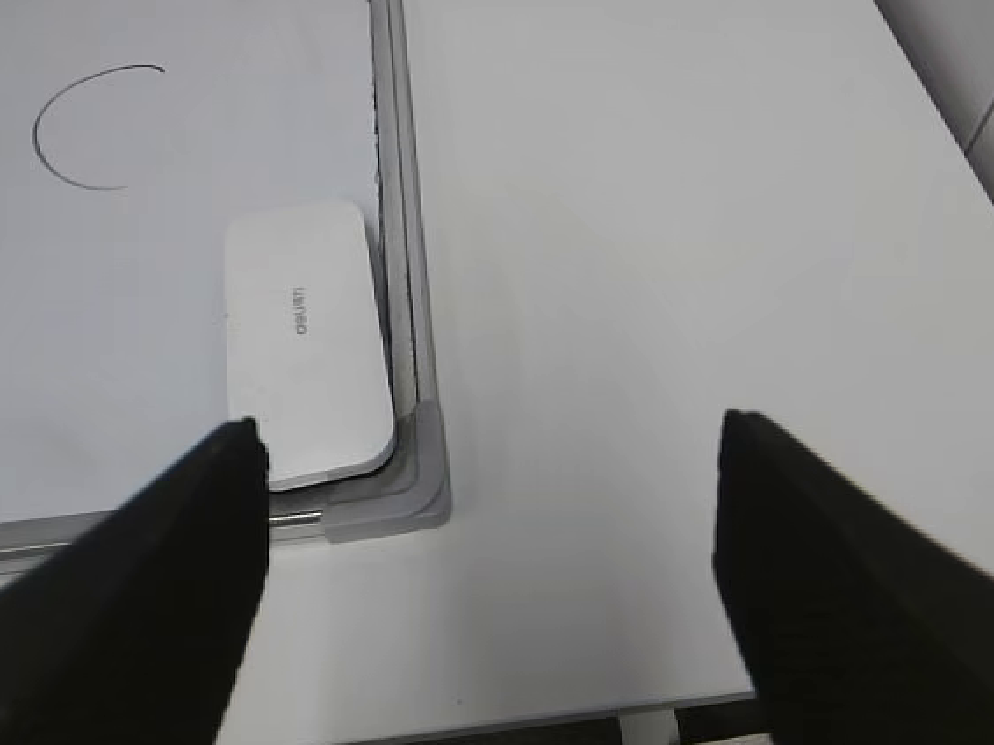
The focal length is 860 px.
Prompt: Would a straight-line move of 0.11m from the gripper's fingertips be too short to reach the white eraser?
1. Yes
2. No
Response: 1. Yes

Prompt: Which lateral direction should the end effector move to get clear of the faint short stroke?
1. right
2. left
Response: 1. right

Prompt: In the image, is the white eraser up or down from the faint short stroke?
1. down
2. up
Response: 1. down

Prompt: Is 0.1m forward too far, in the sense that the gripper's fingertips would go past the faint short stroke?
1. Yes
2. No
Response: 2. No

